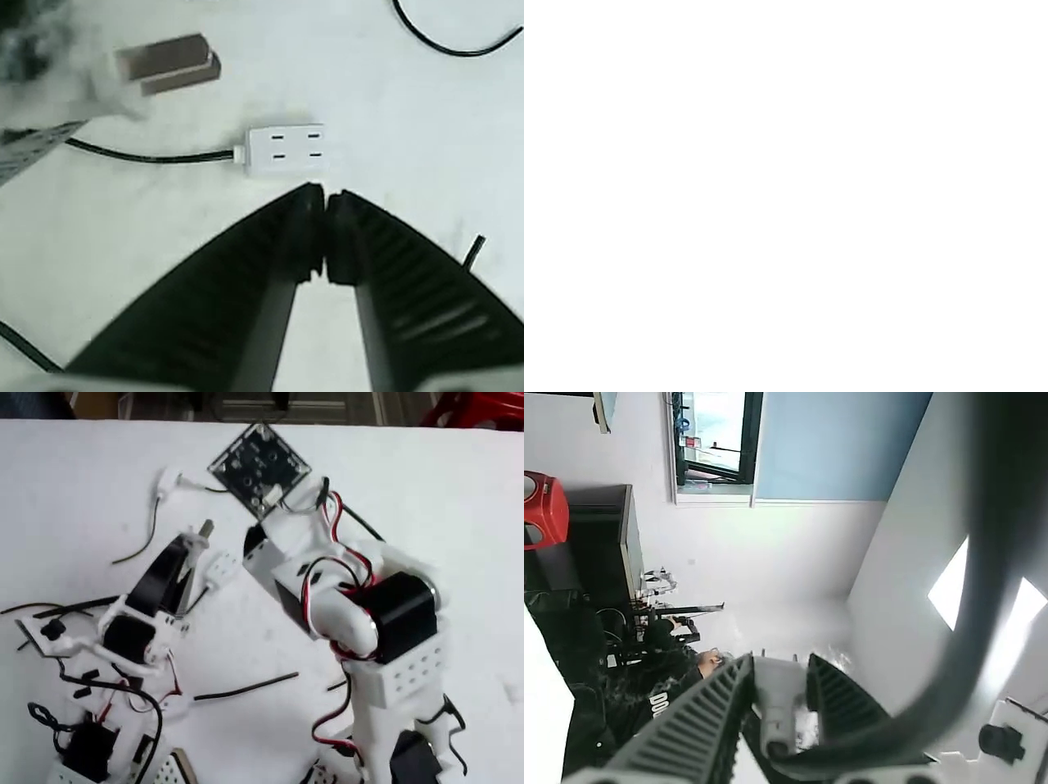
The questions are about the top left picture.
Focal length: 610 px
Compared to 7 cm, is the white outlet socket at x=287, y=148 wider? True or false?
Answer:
false
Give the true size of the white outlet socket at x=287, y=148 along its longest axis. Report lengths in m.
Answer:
0.057 m
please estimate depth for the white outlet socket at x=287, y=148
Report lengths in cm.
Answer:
39.1 cm
